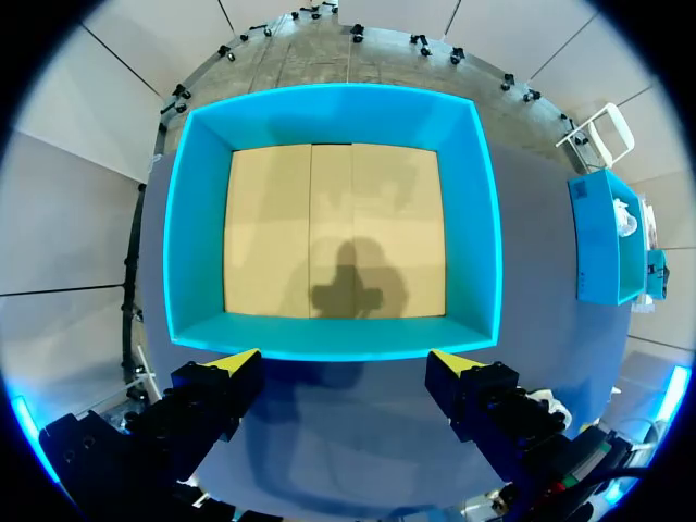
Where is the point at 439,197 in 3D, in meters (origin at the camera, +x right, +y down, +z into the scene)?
(0.153, -0.112, 0.341)

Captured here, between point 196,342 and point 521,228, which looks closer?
point 196,342

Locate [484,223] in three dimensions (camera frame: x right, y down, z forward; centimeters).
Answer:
(15.7, -4.9, 22.5)

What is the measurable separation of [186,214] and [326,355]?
23.8 cm

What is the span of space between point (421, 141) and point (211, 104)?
0.317m

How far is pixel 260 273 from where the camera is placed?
0.340 metres

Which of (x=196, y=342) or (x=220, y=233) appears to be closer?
(x=196, y=342)

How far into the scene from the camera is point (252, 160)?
0.337m

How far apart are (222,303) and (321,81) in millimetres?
1494

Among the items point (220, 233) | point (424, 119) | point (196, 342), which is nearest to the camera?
point (196, 342)

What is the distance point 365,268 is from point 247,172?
0.824 feet

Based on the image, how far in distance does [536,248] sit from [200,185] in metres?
0.599

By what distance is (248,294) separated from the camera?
0.340 meters

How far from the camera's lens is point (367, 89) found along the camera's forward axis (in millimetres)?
209

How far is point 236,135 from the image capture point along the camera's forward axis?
0.940 feet

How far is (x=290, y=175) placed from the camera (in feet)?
1.110

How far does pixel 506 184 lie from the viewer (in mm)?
346

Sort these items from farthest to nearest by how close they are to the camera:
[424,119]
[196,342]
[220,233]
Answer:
[220,233], [424,119], [196,342]

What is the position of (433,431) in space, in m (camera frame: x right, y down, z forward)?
(0.172, 0.324, 0.344)

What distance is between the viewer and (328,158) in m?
0.339

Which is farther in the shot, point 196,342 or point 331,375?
point 331,375

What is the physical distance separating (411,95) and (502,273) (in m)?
0.327

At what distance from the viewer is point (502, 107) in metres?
1.138
